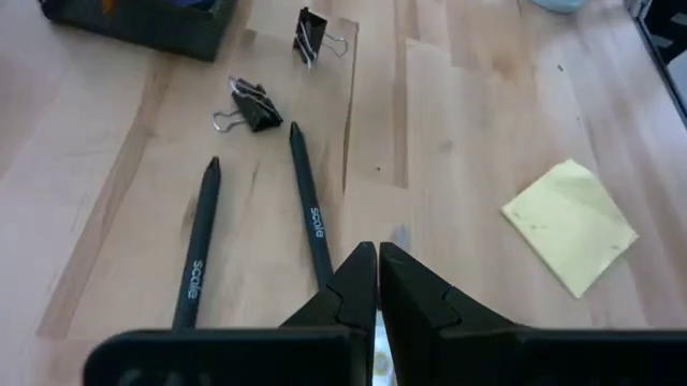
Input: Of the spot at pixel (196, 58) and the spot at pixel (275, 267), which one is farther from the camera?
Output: spot at pixel (196, 58)
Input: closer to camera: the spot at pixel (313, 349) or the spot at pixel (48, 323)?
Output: spot at pixel (313, 349)
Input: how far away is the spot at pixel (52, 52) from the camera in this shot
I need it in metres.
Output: 0.210
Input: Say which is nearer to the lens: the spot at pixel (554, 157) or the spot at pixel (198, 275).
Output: spot at pixel (198, 275)
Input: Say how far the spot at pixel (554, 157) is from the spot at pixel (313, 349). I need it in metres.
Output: 0.313
